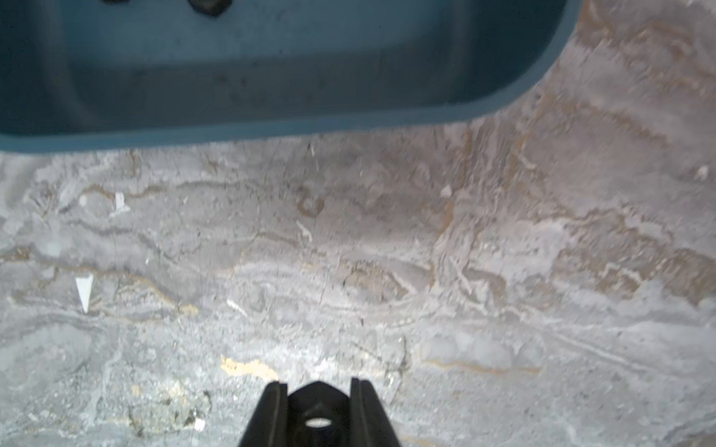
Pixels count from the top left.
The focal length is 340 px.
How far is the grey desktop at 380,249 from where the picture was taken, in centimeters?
19.2 centimeters
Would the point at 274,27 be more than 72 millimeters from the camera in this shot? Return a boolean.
true
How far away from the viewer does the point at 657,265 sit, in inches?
8.4 inches
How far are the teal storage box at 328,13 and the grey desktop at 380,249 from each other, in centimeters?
12.3 centimeters
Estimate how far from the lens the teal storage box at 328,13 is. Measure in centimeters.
17.7 centimeters
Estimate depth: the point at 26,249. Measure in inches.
6.6 inches
